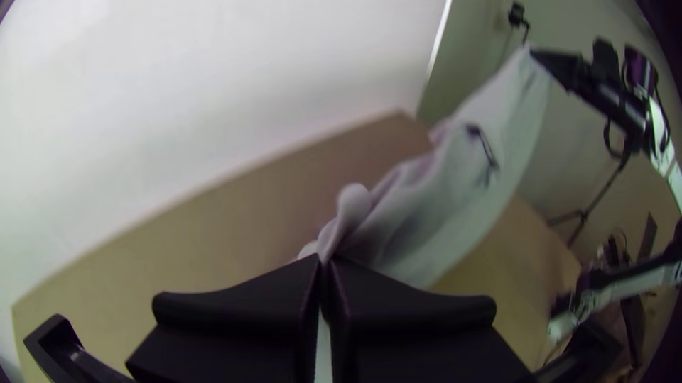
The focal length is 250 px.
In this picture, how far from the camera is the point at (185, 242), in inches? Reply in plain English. The point at (185, 242) lies at roughly 13.3 inches from the camera.
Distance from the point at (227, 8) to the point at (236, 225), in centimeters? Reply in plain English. The direct distance between the point at (236, 225) and the point at (227, 8) works out to 34.3 centimeters.
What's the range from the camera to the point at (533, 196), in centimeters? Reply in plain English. The distance between the lens and the point at (533, 196) is 137.6 centimeters.
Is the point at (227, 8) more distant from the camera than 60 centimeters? nope
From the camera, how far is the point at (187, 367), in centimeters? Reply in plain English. The point at (187, 367) sits 2.9 centimeters from the camera.
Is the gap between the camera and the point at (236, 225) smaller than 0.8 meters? yep
